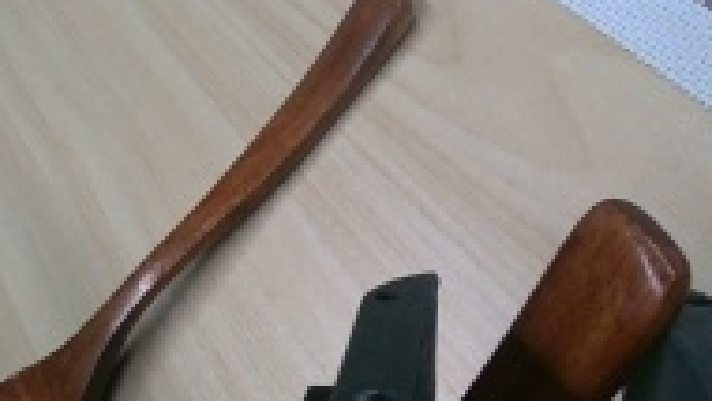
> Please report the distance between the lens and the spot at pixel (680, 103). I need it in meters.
0.144 meters
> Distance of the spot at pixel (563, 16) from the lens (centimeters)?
16.5 centimeters
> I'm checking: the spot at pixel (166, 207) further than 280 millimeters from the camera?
no
